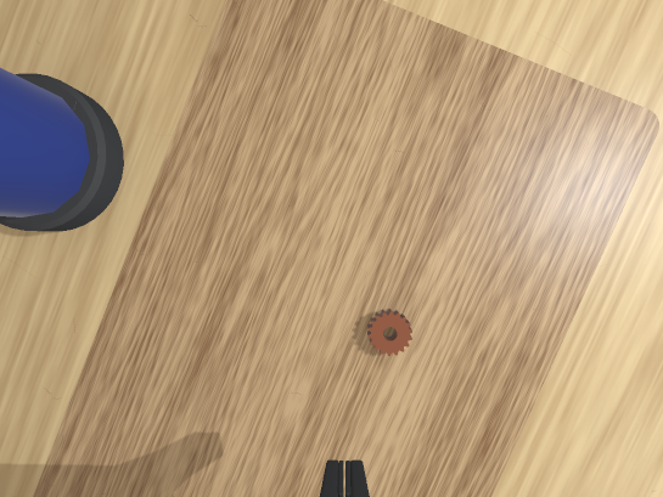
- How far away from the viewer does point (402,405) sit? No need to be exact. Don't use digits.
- Ten inches
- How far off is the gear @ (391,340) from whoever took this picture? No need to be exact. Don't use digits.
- Nine inches
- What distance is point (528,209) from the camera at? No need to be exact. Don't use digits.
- Nine inches
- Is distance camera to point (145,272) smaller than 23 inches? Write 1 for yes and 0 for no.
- 1
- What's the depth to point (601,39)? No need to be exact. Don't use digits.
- Nine inches
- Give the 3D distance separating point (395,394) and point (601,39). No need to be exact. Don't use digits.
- Ten inches
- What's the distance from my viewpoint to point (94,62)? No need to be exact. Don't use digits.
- Ten inches
